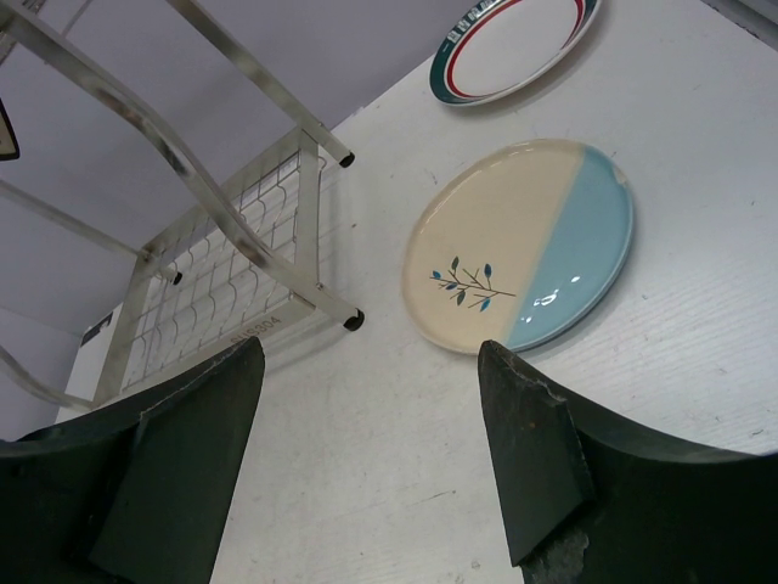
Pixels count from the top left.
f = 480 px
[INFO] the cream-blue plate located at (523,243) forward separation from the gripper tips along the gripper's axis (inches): 8
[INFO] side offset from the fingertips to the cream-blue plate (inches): right 5
